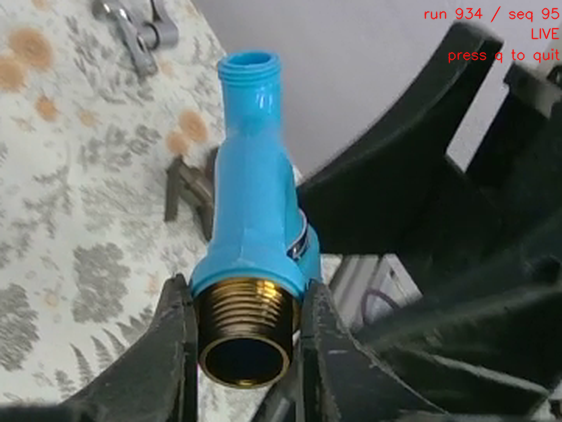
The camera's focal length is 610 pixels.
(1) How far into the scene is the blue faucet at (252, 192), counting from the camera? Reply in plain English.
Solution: In camera coordinates, the blue faucet at (252, 192) has a depth of 15.9 cm.
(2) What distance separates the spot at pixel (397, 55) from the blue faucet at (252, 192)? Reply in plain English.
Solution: The direct distance between the spot at pixel (397, 55) and the blue faucet at (252, 192) works out to 61.6 cm.
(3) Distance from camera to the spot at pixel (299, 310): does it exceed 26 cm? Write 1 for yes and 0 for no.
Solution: 0
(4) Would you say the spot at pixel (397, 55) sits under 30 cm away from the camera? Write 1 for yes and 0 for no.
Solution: 0
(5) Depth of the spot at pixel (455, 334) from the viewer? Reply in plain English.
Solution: The estimated depth of the spot at pixel (455, 334) from the camera is 17.8 cm.
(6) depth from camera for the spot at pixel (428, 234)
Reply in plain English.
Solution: The spot at pixel (428, 234) is at a depth of 25.0 cm.
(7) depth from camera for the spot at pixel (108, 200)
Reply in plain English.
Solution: From the viewpoint of this photo, the spot at pixel (108, 200) is 49.7 cm away.
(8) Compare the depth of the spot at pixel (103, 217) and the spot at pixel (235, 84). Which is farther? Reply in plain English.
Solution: Comparing how far the spot at pixel (103, 217) and the spot at pixel (235, 84) are from the camera, the farther is the spot at pixel (103, 217).
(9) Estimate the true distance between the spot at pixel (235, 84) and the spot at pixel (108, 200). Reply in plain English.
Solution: Measured point to point, the spot at pixel (235, 84) and the spot at pixel (108, 200) are 33.7 cm apart.
